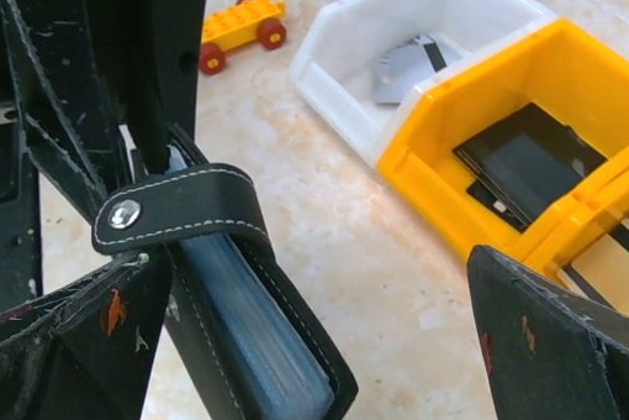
the yellow bin at column 558, row 69 longest visible dimension (centimeters) = 18.2
camera proximity the yellow bin at column 558, row 69 vs the strap = strap
